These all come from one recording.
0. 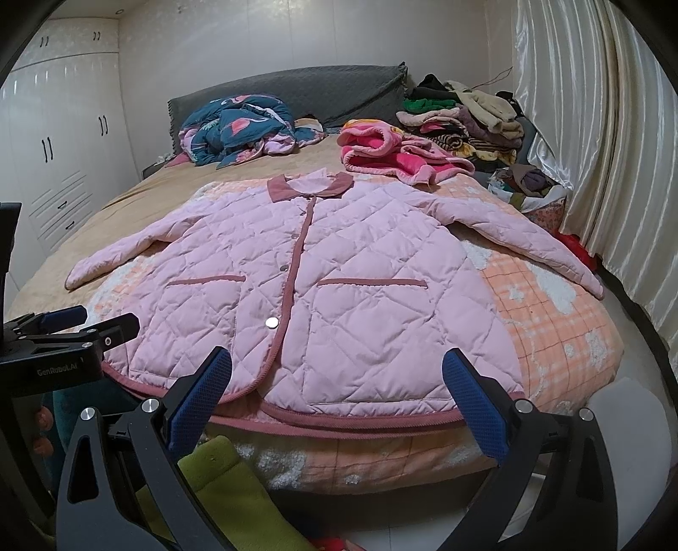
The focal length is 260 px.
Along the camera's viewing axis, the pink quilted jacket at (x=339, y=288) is 13.0 inches out.
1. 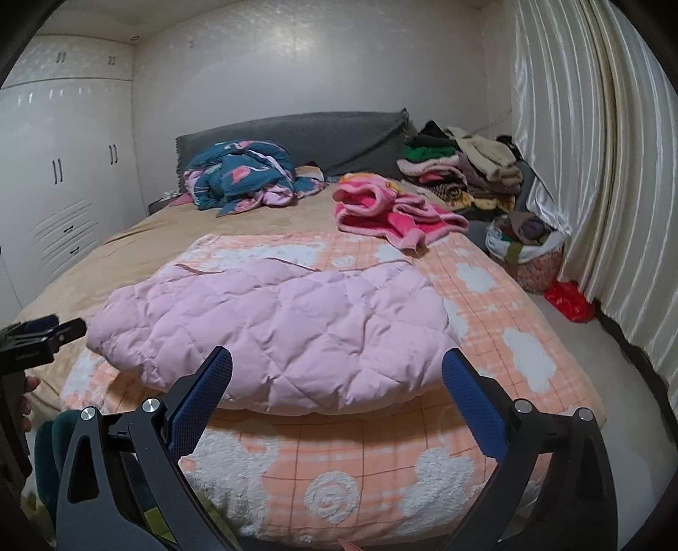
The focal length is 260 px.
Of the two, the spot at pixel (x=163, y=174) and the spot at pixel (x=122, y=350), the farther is the spot at pixel (x=163, y=174).
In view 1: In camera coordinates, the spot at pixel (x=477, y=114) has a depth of 76.9 inches.
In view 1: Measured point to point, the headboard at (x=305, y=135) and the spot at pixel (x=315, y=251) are 65.8 inches apart.
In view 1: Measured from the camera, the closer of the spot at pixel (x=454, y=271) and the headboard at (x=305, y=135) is the spot at pixel (x=454, y=271).
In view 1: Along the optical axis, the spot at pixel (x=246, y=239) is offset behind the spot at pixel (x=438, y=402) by 23.2 inches.
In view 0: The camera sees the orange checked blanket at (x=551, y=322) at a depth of 11.2 inches.
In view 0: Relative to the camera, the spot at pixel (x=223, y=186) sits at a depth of 33.5 inches.
